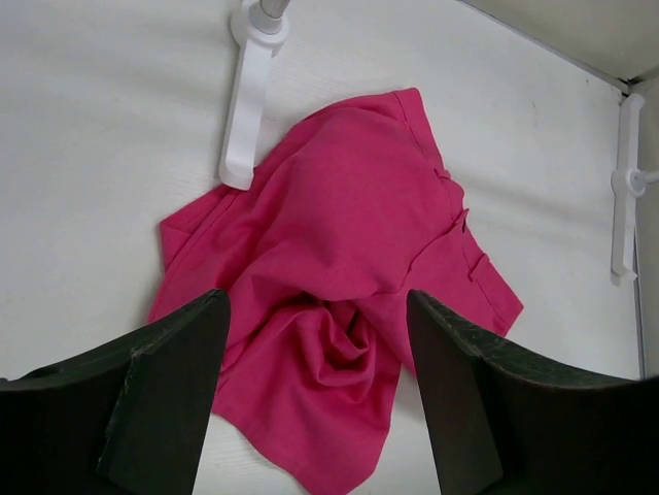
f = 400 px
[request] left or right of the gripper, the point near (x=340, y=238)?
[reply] Easy: right.
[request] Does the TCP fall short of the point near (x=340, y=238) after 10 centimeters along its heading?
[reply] Yes
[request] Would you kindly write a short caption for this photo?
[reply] A rumpled pink cloth rests on a white surface in front of a black gripper.
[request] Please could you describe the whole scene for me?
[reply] A bunched-up, bright pink cloth lies on a plain white surface. Two black gripper fingers reach in from the bottom corners. White bar-shaped pieces are visible at the top and at the right edge.
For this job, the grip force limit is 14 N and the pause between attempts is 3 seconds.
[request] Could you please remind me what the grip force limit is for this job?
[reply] 14 N
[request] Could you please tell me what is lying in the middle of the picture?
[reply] It is a crumpled piece of deep pink fabric, possibly a garment.
